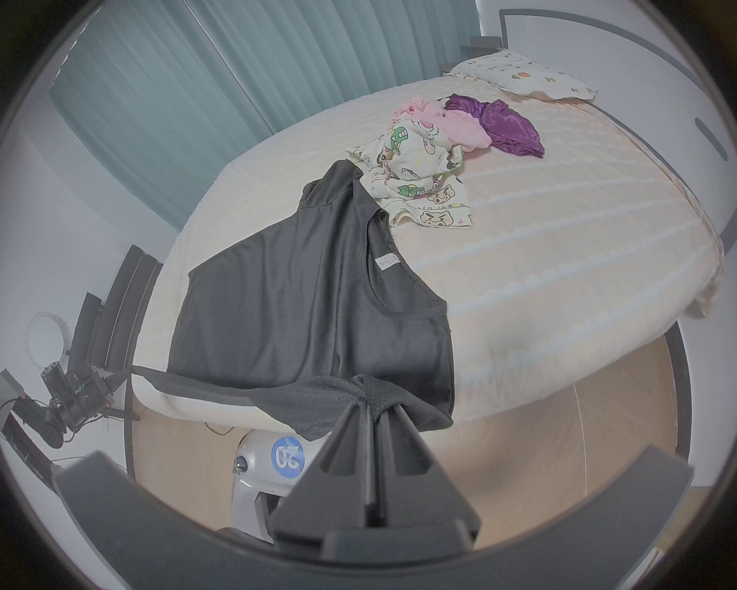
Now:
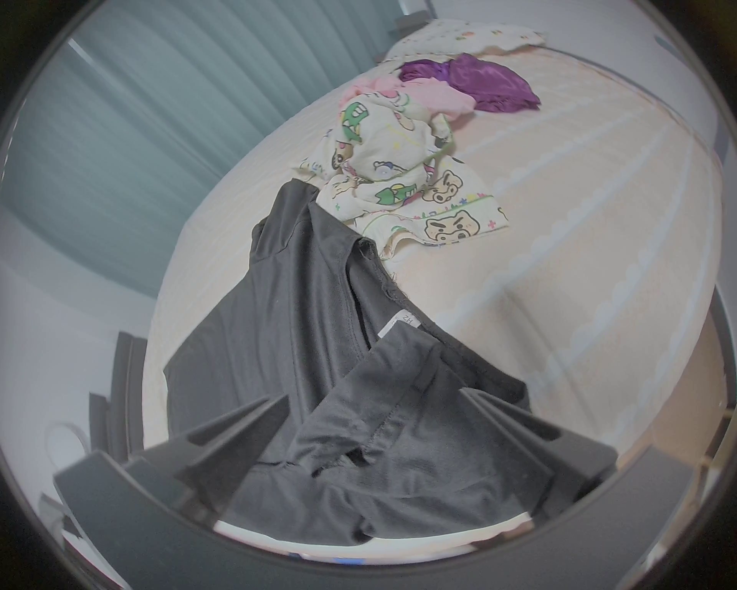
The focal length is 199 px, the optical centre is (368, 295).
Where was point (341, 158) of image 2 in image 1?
[384, 158]
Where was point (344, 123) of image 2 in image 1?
[392, 138]
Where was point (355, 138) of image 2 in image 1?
[396, 149]
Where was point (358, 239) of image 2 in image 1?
[379, 209]
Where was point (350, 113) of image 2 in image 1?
[397, 132]
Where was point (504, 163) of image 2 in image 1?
[489, 190]
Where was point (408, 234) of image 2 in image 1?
[409, 215]
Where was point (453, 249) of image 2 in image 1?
[433, 230]
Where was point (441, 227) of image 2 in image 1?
[431, 217]
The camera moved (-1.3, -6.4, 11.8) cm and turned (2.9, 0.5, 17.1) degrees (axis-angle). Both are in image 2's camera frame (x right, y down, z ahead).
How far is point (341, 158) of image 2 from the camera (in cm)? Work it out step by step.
In image 1: (384, 158)
Lens distortion: too large to triangulate
Estimated depth ≈ 21.0 cm
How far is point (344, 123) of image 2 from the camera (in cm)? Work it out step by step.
In image 1: (392, 138)
Lens distortion: too large to triangulate
Estimated depth ≈ 16.6 cm
